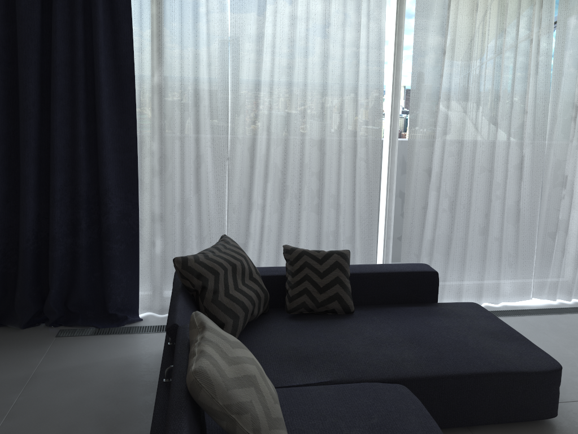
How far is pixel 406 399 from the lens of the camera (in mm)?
2148

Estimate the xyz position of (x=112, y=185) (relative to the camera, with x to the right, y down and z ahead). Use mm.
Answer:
(-1157, -210, 3270)

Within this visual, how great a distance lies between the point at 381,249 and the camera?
3.90 metres

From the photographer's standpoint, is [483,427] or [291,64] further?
[291,64]

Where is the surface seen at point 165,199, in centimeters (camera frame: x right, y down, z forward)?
(-84, -12, 340)

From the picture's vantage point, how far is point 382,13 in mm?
3391

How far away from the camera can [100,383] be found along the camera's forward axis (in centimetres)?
274

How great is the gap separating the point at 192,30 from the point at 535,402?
113 inches

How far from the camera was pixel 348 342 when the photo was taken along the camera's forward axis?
2.53 m

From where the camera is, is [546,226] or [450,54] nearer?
[450,54]

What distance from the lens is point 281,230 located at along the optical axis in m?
3.58

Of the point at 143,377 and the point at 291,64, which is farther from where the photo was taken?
the point at 291,64

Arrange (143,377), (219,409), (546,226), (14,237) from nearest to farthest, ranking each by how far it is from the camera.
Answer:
(219,409), (143,377), (14,237), (546,226)

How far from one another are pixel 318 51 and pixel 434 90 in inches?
34.5

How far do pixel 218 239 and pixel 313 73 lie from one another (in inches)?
53.3

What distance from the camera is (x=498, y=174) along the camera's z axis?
3788 mm

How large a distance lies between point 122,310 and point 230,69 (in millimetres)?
1810

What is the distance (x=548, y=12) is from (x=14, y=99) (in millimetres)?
3745

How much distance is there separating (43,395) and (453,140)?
3.04 m

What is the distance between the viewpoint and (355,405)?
2062 mm

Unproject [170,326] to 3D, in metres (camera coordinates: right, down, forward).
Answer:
(-0.48, 0.44, 2.07)

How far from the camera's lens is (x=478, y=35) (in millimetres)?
3516

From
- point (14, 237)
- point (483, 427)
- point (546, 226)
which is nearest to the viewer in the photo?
point (483, 427)
